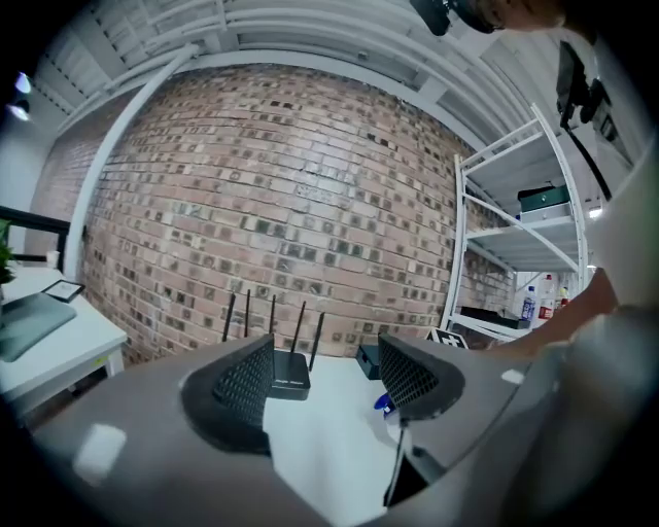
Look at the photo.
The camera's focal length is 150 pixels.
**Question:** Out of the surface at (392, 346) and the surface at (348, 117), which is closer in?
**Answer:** The surface at (392, 346)

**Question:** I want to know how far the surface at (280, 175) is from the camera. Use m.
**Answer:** 0.566 metres

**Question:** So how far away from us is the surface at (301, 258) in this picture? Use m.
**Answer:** 0.571 metres

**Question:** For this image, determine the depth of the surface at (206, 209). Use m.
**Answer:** 0.506 metres

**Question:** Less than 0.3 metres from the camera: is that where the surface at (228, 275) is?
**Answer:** No

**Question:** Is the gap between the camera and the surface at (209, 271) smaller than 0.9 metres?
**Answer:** Yes

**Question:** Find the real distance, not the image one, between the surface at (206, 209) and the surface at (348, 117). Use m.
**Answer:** 0.805 metres

